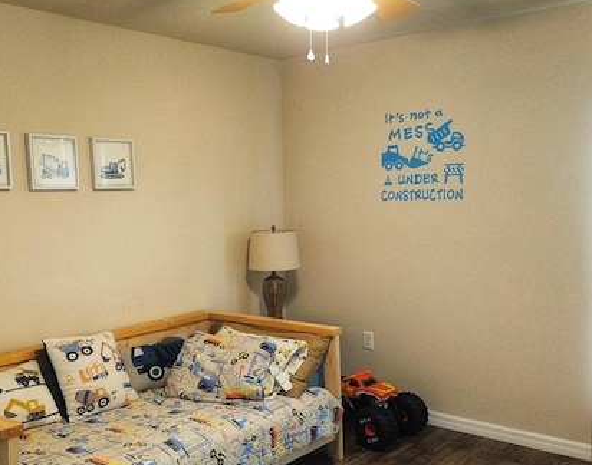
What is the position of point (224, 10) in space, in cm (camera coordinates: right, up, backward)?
(-28, 88, -258)

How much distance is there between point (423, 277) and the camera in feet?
13.1

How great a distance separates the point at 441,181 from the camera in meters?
3.90

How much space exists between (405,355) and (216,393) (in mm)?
1436

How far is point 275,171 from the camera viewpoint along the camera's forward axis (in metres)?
4.59

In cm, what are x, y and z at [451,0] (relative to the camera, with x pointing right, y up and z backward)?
(78, 116, -333)

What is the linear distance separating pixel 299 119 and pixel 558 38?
173cm

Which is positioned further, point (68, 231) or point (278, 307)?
point (278, 307)

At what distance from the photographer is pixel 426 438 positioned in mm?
3831

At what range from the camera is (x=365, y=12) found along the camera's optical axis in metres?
2.28

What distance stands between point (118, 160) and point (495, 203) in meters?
2.14

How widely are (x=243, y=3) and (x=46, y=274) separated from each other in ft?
5.52

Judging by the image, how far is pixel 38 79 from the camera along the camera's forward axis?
3176 millimetres

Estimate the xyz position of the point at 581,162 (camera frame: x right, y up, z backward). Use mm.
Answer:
(1488, 359, -3429)

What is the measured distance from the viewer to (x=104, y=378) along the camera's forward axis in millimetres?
3060

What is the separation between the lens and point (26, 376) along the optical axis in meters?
2.83

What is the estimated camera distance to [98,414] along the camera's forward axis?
298 centimetres

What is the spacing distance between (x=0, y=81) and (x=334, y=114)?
2.12 meters

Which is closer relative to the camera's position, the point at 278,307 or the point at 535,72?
the point at 535,72

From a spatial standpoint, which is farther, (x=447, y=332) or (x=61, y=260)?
(x=447, y=332)

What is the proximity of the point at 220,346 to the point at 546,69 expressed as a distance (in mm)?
2285
